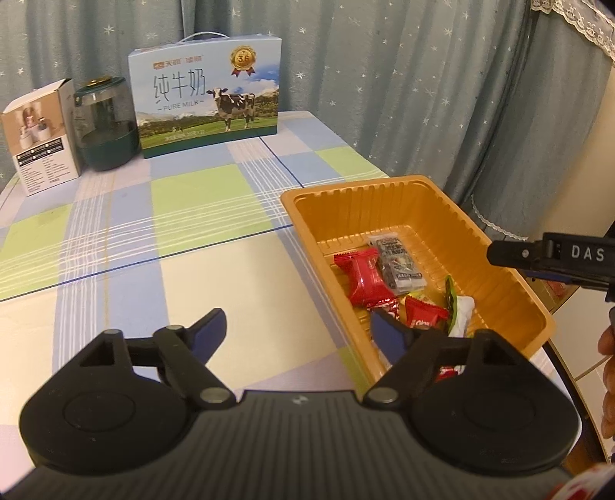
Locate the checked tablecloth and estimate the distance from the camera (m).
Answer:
[185,215], 0.365 m

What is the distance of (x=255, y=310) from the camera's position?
0.279 meters

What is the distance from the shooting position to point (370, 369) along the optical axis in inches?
7.01

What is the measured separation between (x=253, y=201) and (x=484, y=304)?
0.331 m

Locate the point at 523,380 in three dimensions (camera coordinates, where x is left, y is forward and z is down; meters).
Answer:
(-0.060, 0.053, 0.037)

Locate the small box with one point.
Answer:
(40, 139)

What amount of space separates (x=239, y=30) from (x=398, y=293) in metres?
0.630

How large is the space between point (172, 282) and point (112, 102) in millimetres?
347

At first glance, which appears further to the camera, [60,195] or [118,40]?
[118,40]

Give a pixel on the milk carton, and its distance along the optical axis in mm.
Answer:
[206,100], 451 mm

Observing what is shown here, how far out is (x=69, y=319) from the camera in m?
0.233

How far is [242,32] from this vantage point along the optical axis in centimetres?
52.0

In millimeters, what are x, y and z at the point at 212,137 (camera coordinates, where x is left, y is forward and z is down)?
(166, 504, -203)

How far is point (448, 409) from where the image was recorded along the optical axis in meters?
0.050

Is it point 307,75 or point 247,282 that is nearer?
point 247,282

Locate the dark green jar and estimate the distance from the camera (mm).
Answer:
(106, 123), 383 mm

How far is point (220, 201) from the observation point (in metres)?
0.391

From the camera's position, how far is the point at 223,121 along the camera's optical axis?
494mm

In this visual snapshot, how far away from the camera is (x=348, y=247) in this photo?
1.140 feet

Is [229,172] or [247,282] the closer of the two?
[247,282]

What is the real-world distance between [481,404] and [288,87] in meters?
0.786

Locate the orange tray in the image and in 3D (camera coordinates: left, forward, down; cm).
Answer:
(511,281), at (-23.2, 24.9, 4.1)
